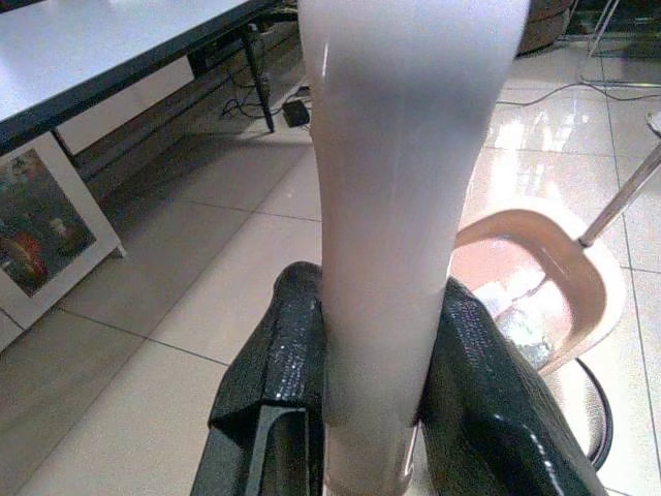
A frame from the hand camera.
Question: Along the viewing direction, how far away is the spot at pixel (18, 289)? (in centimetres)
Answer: 95.4 centimetres

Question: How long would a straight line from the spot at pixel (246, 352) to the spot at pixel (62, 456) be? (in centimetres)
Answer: 93.2 centimetres

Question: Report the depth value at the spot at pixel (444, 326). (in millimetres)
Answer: 67 millimetres

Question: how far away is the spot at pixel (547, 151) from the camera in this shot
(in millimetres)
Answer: 1158 millimetres

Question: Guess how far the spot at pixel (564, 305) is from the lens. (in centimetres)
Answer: 53.1 centimetres

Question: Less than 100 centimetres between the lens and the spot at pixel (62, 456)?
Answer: yes

